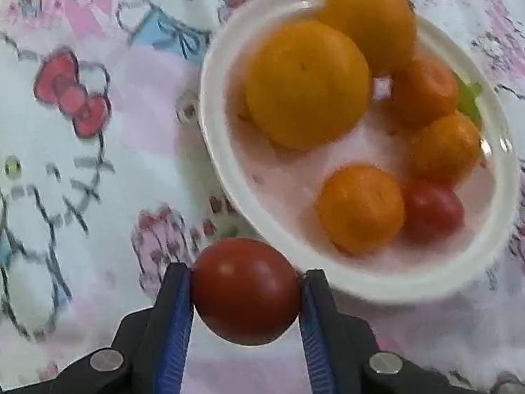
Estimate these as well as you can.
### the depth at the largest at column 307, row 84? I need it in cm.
19.4 cm

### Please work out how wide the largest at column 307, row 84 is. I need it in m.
0.064 m

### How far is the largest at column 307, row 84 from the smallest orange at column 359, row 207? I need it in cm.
6.1 cm

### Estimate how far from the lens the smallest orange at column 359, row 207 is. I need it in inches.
7.6 in

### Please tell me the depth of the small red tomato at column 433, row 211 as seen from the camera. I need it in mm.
208 mm

